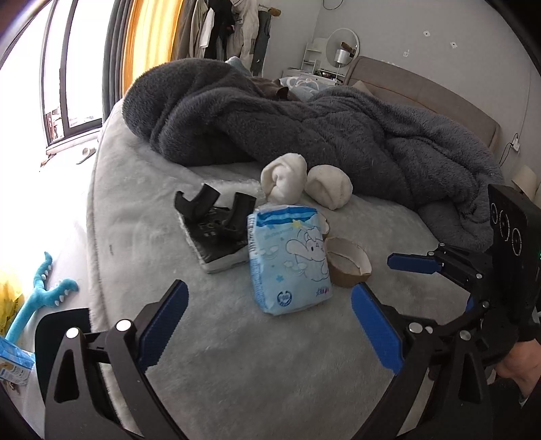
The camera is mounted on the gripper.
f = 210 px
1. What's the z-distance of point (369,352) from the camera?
12.2 centimeters
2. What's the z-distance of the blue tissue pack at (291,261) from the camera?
13.6 centimeters
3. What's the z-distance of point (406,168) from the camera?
33.8 centimeters
